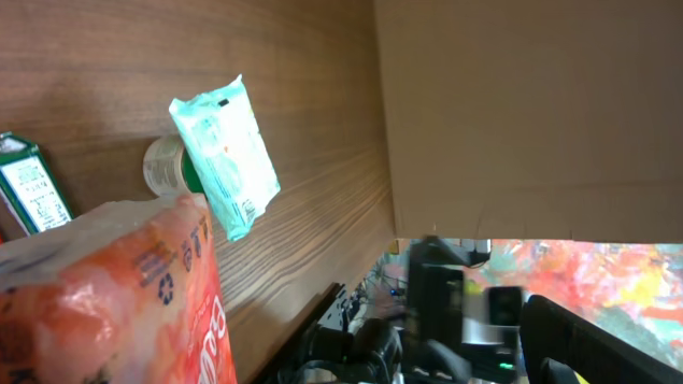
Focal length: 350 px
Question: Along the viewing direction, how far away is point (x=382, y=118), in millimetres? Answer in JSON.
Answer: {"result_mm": 909}

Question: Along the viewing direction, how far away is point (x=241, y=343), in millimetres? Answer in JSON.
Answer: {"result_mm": 449}

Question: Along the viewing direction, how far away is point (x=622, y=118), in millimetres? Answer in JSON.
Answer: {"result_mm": 724}

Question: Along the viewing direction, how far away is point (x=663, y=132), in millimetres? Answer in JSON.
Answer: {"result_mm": 704}

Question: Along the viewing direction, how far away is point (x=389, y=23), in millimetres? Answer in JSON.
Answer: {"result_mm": 852}

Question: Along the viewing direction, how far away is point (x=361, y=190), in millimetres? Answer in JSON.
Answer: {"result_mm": 790}

